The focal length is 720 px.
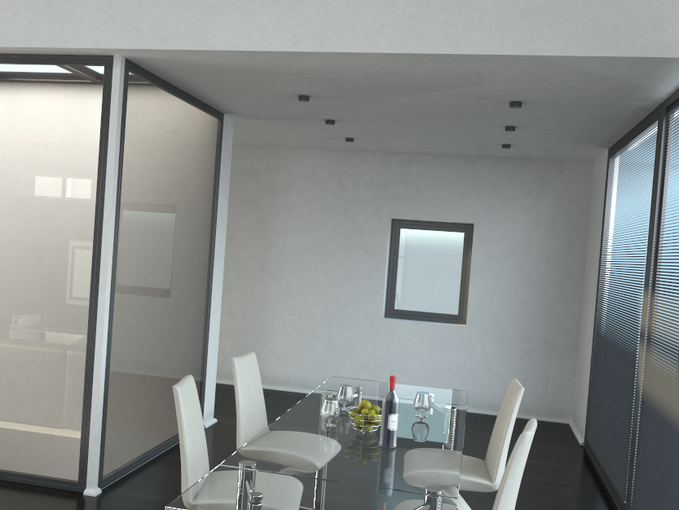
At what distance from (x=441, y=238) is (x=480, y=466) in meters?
4.15

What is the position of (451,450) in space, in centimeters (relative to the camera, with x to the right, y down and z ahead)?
(52, 90, 333)

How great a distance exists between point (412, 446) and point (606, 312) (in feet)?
10.9

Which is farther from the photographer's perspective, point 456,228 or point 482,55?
point 456,228

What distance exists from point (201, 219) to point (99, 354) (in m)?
1.73

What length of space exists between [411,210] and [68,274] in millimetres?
4190

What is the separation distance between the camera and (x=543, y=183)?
7.55 m

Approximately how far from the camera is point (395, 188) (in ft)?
25.7

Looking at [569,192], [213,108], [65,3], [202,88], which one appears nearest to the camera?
[65,3]

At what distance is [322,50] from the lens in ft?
13.1

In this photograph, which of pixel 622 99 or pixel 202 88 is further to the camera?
pixel 202 88

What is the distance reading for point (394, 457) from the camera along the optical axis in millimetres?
3140

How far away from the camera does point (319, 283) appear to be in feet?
26.2

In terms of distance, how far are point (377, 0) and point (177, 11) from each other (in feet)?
3.81

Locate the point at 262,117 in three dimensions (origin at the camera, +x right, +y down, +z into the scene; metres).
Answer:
(-0.67, -1.18, 6.24)

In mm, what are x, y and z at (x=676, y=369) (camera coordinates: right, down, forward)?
(1757, 595, 3781)

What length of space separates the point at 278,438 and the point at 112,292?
1.75 m

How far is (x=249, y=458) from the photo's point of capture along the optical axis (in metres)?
2.96

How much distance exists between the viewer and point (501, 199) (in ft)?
25.0

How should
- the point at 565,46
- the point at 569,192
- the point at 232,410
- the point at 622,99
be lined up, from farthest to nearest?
the point at 569,192
the point at 232,410
the point at 622,99
the point at 565,46

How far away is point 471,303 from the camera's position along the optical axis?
302 inches

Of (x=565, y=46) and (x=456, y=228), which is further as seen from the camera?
(x=456, y=228)

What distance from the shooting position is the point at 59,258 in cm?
448
